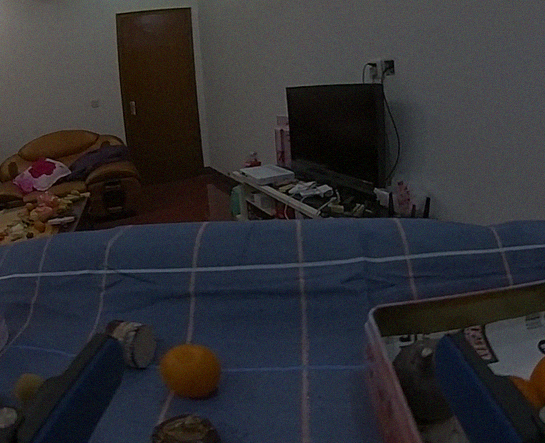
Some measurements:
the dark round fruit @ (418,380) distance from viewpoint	18 cm
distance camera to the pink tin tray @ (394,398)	16 cm
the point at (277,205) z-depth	204 cm
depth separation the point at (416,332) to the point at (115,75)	353 cm
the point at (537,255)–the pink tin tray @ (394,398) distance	22 cm
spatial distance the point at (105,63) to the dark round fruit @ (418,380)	444 cm
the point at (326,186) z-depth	183 cm
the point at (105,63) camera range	368 cm
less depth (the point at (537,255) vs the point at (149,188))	the point at (537,255)
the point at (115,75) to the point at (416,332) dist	436 cm
